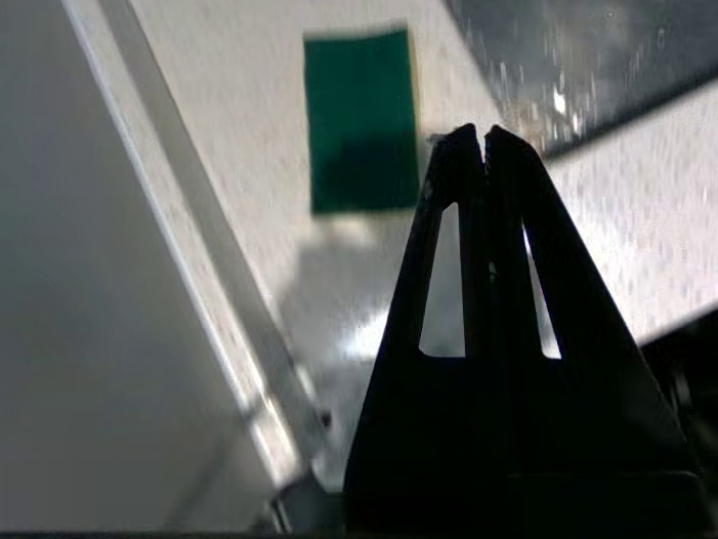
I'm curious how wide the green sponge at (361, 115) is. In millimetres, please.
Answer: 54 millimetres
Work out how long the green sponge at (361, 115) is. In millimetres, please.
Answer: 87 millimetres
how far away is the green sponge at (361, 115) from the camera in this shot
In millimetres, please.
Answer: 328 millimetres
